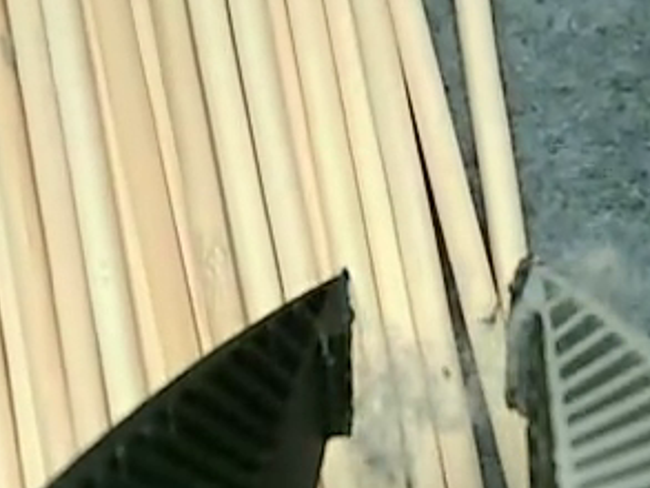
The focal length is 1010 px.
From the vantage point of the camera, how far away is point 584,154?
151mm

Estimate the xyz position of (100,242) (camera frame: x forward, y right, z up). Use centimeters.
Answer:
(14.7, -3.2, 0.0)

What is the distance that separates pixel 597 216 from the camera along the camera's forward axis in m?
0.152

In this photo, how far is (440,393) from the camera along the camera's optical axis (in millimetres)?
149

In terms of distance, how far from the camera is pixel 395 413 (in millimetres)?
149

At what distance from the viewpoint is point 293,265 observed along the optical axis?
14.7 centimetres

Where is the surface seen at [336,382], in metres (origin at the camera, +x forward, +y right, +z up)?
(0.129, 0.001, -0.017)

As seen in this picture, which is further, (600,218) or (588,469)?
(600,218)

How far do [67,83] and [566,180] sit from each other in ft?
0.246

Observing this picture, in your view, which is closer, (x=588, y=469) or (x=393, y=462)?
(x=588, y=469)

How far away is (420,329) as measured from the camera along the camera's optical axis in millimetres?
148

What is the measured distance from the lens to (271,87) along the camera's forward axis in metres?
0.145

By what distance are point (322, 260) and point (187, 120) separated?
28 mm

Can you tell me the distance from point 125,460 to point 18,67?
70mm

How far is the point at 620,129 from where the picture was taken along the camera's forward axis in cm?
15.1

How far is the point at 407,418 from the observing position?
149mm

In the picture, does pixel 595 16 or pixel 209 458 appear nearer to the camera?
pixel 209 458

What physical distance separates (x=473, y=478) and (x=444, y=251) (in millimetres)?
33

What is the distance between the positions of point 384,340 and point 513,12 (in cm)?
5.3

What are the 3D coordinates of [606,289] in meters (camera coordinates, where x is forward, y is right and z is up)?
(0.152, 0.043, -0.007)
